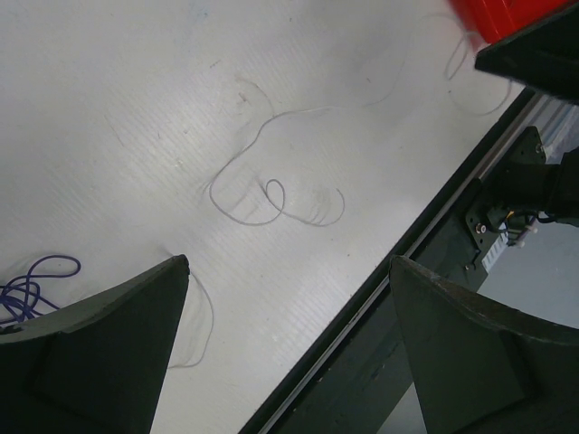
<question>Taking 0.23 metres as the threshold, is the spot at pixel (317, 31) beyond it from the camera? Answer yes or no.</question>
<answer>Yes.</answer>
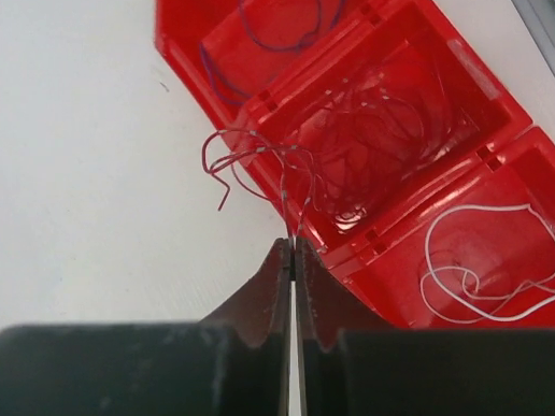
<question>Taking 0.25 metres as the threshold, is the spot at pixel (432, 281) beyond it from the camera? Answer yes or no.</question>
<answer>Yes.</answer>
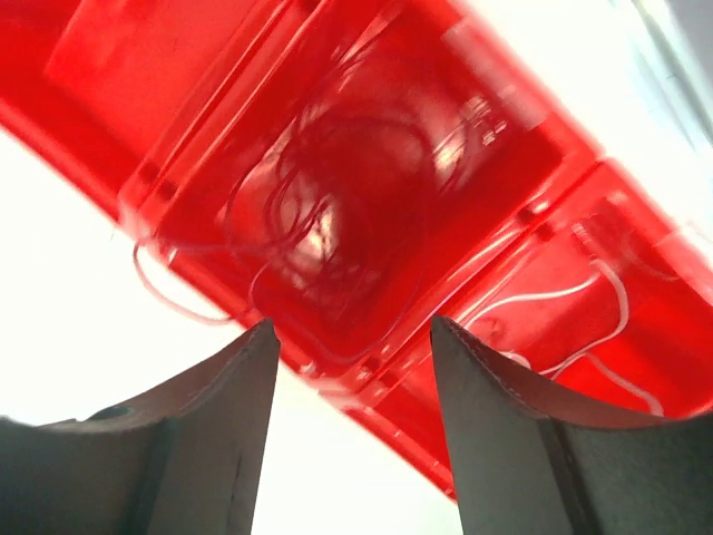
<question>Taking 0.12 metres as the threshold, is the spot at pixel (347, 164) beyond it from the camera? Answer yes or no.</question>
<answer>Yes.</answer>
